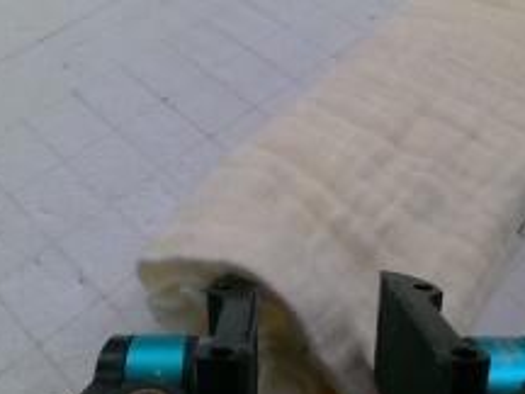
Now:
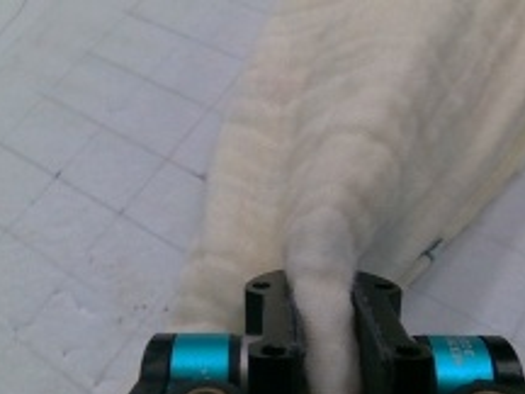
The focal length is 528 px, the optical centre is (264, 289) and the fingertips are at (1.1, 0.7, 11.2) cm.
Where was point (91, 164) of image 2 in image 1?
[193, 97]
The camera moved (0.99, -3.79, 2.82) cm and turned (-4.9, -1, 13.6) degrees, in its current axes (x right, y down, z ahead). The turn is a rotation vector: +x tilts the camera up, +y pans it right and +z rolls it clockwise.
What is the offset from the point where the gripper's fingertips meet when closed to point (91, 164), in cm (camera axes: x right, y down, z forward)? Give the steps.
Same point in image 1: (193, 97)
Lens distortion: small
Without the rotation = (193, 97) rotated by (4.9, 1, -13.6) degrees = (150, 67)
Disparity in y = 67 - 164 = -97 px
Pixels from centre = 67 - 289 = -222 px
Depth = (focal length * move down - pixels from centre * move ahead) / disparity = (528 * (-3.79) - (-222) * 2.82) / (-97) = (-2001.12 - (-626.04)) / (-97) = -1375.08 / (-97) = 14.2 cm
Right of the camera = (x - centre x) * depth / focal length = (91 - 264) * 14.2 / 528 = -4.7 cm
Down from the camera = (y - centre y) * depth / focal length = (164 - 289) * 14.2 / 528 = -3.4 cm
From the fingertips = (right, down, depth) - fingertips = (-4.7, -3.4, 14.2) - (1.1, 0.7, 11.2) = (-5.8, -4.1, 3.0) cm
If I closed now, would that point be between the fingertips? no
